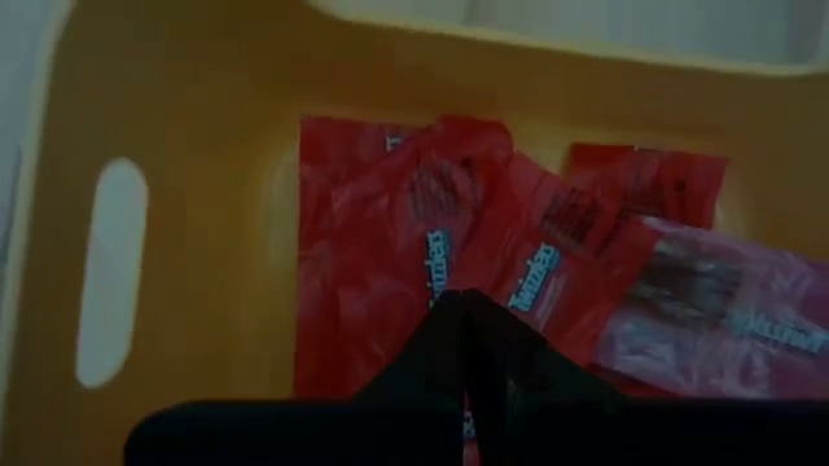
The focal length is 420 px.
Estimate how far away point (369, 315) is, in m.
0.128
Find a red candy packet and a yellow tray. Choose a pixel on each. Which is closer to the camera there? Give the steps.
Red candy packet: pixel (553, 256), depth ≈ 13.6 cm
Yellow tray: pixel (188, 78), depth ≈ 9.8 cm
Compare the depths: 9.8 < 13.6
Closer to the camera: yellow tray
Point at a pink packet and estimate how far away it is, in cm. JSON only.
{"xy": [718, 335], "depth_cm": 13.0}
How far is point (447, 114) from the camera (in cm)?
13.8
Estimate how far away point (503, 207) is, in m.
0.138
